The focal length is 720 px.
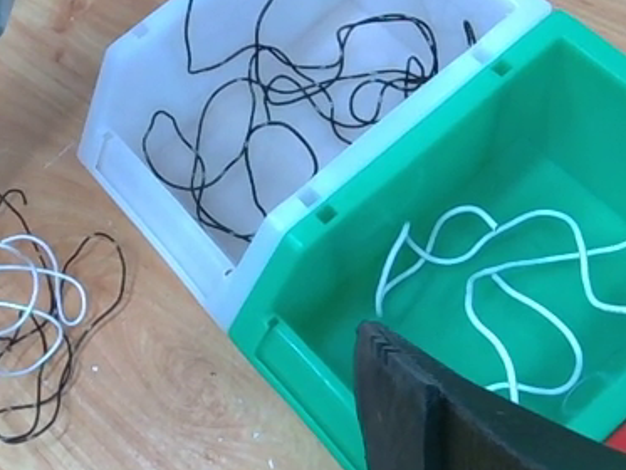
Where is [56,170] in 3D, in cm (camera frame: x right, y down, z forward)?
(-14.1, -3.5, 38.0)

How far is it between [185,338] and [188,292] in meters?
0.023

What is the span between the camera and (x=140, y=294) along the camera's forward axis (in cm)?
35.1

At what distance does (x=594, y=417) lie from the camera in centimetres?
24.2

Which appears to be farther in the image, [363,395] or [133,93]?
[133,93]

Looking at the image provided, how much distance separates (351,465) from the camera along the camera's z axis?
28.2 centimetres

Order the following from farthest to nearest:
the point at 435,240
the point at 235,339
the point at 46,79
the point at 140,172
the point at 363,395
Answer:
the point at 46,79
the point at 435,240
the point at 140,172
the point at 235,339
the point at 363,395

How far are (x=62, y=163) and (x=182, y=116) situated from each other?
0.074 metres

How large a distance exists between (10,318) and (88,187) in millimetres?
80

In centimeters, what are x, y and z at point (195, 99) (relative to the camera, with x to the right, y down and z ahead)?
(-6.1, -6.9, 36.7)

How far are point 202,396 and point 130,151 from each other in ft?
0.390

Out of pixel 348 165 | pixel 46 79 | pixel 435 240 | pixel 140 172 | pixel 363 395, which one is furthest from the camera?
pixel 46 79

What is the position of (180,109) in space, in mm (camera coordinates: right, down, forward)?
(-68, -64, 364)

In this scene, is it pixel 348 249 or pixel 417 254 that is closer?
pixel 348 249

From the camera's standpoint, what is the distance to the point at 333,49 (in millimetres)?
390

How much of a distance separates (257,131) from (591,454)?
30.4 cm

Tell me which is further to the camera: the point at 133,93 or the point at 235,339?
the point at 133,93

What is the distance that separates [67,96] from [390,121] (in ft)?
0.669

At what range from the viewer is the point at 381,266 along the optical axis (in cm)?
33.7

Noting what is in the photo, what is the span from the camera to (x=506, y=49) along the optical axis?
0.969 ft

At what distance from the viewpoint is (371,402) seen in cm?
13.4

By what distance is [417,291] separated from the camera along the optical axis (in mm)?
339

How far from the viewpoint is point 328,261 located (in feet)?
0.965
